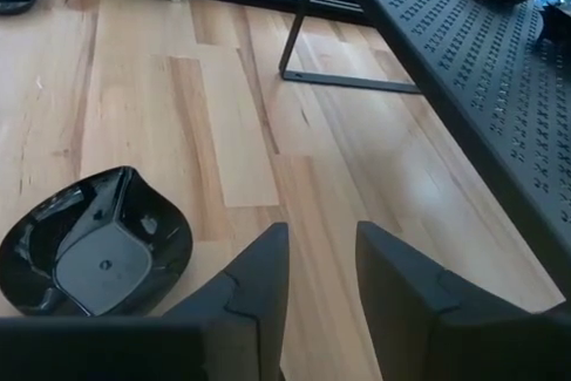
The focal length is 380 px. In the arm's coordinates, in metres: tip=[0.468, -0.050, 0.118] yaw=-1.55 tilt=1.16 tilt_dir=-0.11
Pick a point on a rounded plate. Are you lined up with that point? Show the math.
Rounded plate: at (95, 246)
Going straight down, the gripper lands at: (239, 375)
Error right in the picture ≈ -0.090 m
Error up in the picture ≈ 0.059 m
Picture right, in the arm's axes = (cos(yaw), sin(yaw)) = (cos(-1.55), sin(-1.55)) = (0.021, -1.000)
Picture up, in the arm's axes = (-sin(yaw), cos(yaw)) = (1.000, 0.021)
Move = error right × picture right + error up × picture up = -0.090 × (0.021, -1.000) + 0.059 × (1.000, 0.021) = (0.057, 0.091) m
Target = tip + move = (0.468, -0.050) + (0.057, 0.091) = (0.525, 0.041) m
Distance to move = √(0.057² + 0.091²) = 0.107 m
Lined up (within 0.02 m)? 0.107 ≥ 0.02, so no
